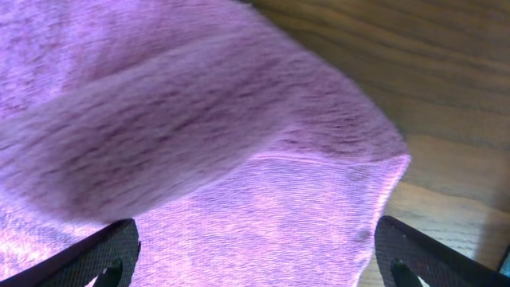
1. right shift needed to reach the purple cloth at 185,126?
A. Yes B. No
B
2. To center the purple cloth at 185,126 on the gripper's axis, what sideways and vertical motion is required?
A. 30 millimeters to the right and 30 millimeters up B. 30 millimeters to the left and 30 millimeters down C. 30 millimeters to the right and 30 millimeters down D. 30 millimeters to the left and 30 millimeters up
D
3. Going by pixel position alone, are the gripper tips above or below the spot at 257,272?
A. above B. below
A
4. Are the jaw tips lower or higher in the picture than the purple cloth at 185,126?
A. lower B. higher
A
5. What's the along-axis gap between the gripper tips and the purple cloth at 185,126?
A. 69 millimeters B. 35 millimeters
B
